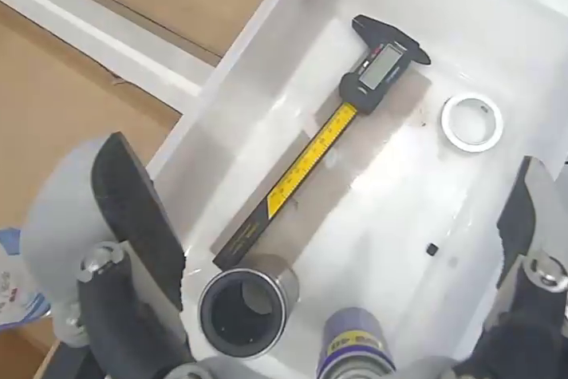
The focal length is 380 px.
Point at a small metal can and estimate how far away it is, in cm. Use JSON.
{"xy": [357, 346], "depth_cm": 19.7}
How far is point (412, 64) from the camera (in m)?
0.32
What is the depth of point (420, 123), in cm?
31.0
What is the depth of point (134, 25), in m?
0.33
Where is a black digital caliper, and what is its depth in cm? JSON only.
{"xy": [336, 132], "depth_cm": 29.9}
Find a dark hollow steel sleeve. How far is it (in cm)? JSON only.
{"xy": [247, 308], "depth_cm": 24.1}
